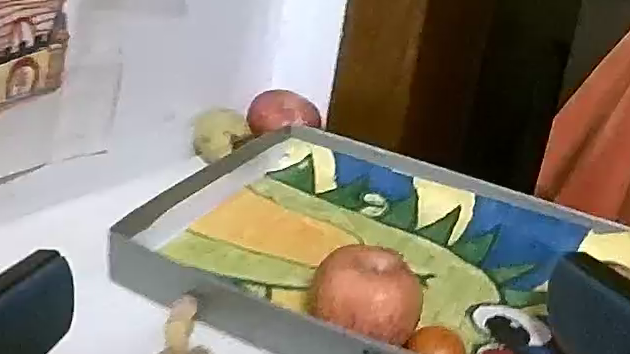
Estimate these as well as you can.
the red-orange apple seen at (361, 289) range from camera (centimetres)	38.8
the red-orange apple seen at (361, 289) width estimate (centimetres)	6.2
